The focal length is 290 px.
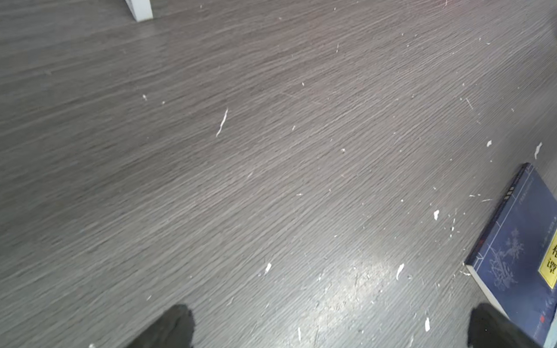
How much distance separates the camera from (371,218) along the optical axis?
0.892 feet

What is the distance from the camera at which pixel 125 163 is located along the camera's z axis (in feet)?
0.73

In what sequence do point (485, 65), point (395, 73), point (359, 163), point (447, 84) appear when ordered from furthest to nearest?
point (485, 65) → point (447, 84) → point (395, 73) → point (359, 163)

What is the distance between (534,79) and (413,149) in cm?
29.9

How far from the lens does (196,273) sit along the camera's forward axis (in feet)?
0.74

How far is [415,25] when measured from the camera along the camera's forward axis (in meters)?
0.33

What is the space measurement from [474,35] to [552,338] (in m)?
0.39

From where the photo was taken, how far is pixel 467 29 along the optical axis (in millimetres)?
358

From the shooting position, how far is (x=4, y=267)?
0.653 feet

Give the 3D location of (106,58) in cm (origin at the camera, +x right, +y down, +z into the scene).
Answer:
(-12.1, -7.9, 22.9)

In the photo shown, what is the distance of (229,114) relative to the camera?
0.818 feet

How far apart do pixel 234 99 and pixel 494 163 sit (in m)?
0.34

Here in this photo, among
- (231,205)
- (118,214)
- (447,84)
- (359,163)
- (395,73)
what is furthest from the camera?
(447,84)

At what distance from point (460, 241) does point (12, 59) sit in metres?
0.41

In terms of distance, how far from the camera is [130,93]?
23.0cm

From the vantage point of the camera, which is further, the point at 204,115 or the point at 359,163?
the point at 359,163

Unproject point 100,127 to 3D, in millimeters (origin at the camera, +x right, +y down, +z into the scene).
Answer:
(-119, -31, 222)

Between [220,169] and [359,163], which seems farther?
[359,163]

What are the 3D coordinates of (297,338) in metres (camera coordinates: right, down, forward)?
(0.018, 0.125, 0.242)

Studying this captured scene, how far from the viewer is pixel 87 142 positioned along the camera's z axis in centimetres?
21.8

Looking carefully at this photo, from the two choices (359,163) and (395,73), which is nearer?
(359,163)

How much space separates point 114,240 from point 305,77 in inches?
7.58

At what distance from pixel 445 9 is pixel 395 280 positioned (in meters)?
0.34
